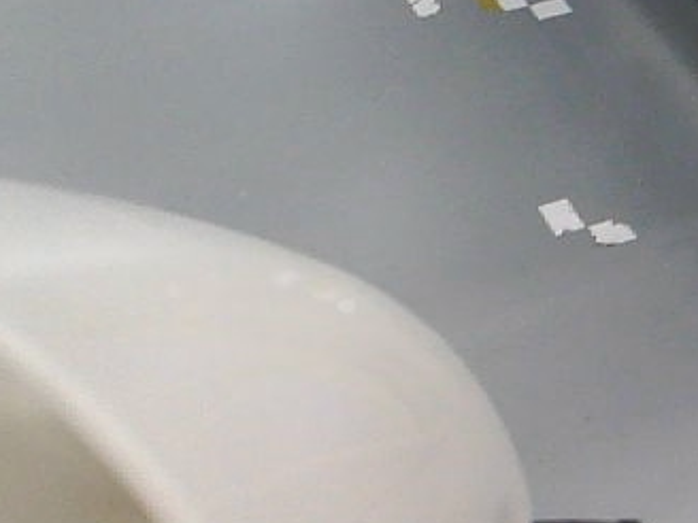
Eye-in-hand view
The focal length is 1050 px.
Q1. Give me the range from the camera to the spot at (130, 122). (in metres)
A1. Depth: 1.75 metres.

Q2. How far off is the spot at (105, 294) from whoever took this picture in metres?
A2. The depth is 0.11 metres.

Q3. Let me check the distance from the spot at (130, 122) to the spot at (224, 20). (in metres)
A3. My estimate is 0.29 metres.

Q4. I'm trying to tell which is farther from the camera, the spot at (224, 20) or the spot at (22, 413).
A4. That's the spot at (224, 20).

Q5. What's the distance to the spot at (279, 381) from the camera position in metres?
A5. Close to 0.12 metres.

